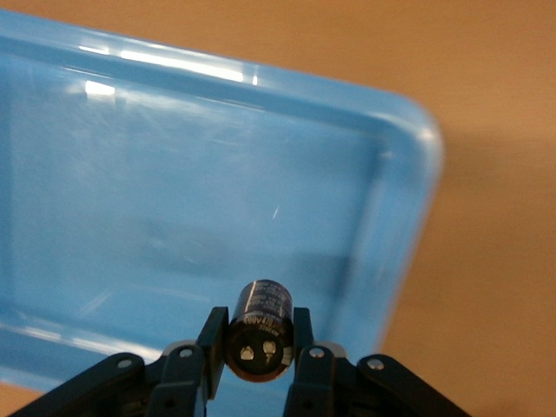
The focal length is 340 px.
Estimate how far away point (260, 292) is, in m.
0.165
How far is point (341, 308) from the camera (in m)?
0.252
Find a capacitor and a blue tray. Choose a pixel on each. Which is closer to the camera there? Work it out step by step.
Capacitor: pixel (259, 340), depth ≈ 13.9 cm
Blue tray: pixel (172, 177), depth ≈ 23.8 cm
Comparison: 13.9 < 23.8
Answer: capacitor
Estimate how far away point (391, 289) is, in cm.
23.7
